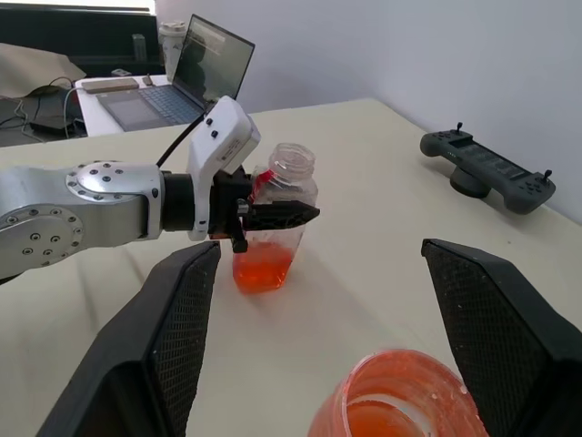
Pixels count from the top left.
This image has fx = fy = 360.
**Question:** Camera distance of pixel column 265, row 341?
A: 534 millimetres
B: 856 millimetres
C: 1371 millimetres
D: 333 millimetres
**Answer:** D

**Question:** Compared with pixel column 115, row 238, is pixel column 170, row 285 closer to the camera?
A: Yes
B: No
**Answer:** A

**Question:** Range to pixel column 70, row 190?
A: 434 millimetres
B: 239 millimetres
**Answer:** B

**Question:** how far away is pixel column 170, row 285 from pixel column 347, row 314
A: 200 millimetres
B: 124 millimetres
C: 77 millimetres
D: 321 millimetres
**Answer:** D

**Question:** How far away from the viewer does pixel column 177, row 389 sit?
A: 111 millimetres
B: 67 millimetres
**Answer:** B

